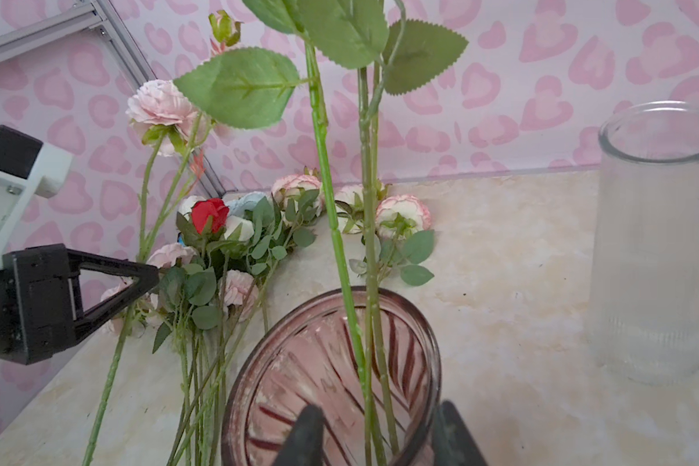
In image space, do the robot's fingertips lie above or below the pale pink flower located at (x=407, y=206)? Below.
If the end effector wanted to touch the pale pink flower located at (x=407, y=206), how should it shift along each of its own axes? 4.9 cm right; 15.6 cm down; 40.8 cm forward.
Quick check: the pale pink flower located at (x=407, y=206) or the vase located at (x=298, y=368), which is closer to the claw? The vase.
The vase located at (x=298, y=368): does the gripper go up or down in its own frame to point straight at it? Down.
